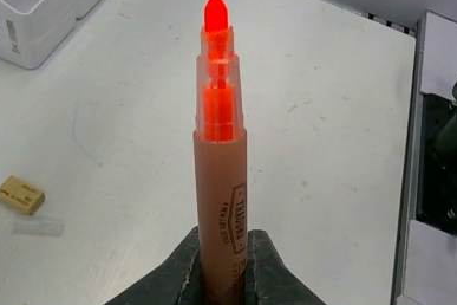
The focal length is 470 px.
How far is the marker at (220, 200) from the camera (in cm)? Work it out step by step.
Real size: about 1.0 cm
Edge pixels: (197, 200), (246, 200)
Size in pixels = 246 - 197 = 49 px
Depth = focal length * real size / size in pixels = 470 * 1.0 / 49 = 9.6 cm
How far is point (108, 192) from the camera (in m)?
0.422
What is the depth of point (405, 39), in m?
0.671
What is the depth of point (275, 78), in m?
0.557
